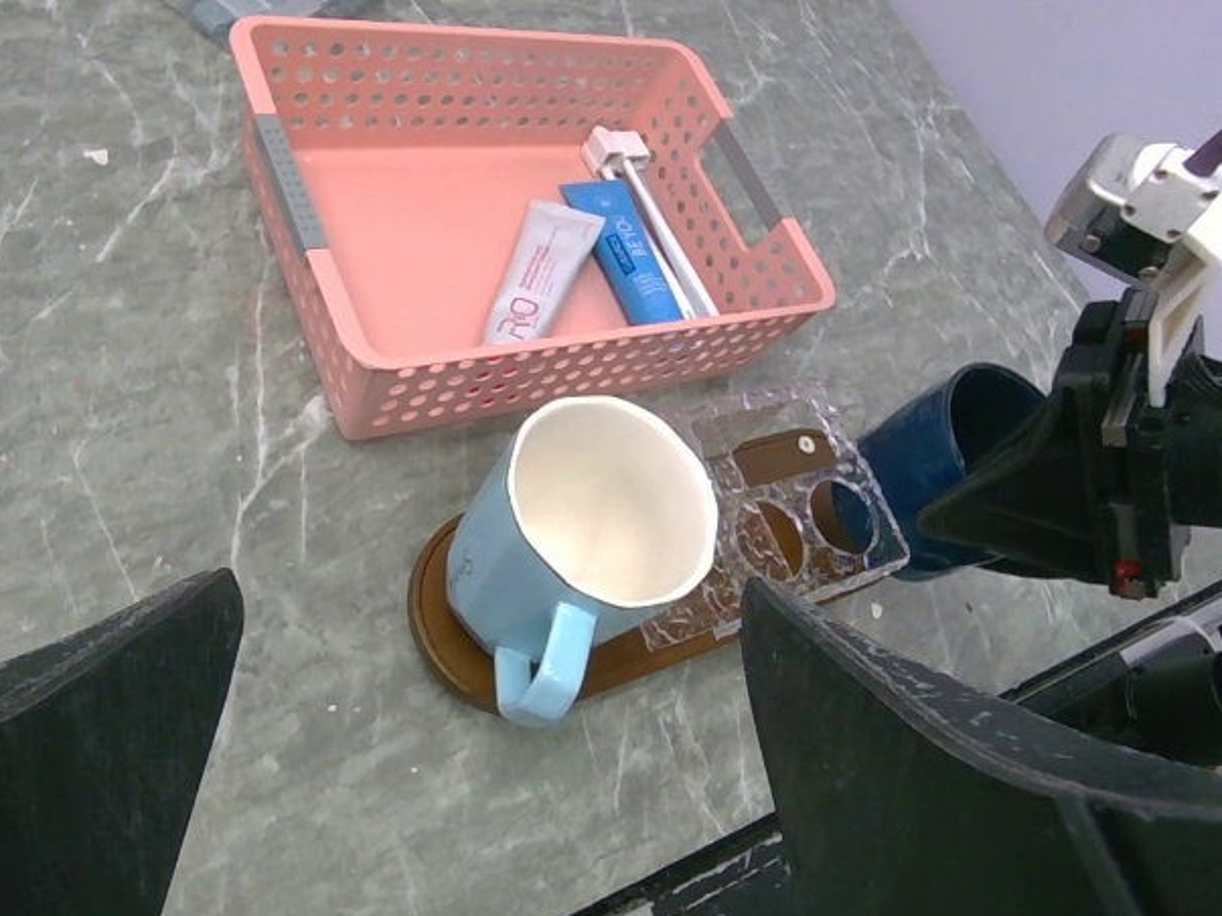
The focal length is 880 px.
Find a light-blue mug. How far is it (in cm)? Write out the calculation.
Location: (604, 521)
Edges: (475, 635), (677, 438)
Size in pixels = sqrt((677 - 475)^2 + (635 - 438)^2) = 282 px
Real size ≈ 11.2 cm
Depth = focal length * real size / size in pixels = 880 * 11.2 / 282 = 35.0 cm
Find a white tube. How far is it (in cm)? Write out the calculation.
Location: (558, 238)
Edges: (508, 267), (569, 290)
Size in pixels = sqrt((569 - 508)^2 + (290 - 267)^2) = 65 px
Real size ≈ 3.7 cm
Depth = focal length * real size / size in pixels = 880 * 3.7 / 65 = 50.1 cm
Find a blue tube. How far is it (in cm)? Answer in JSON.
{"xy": [598, 197], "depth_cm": 56.7}
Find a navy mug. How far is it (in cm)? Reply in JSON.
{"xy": [945, 430], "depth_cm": 39.6}
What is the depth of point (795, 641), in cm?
11.9
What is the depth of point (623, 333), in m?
0.42
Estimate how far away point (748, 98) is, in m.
0.71
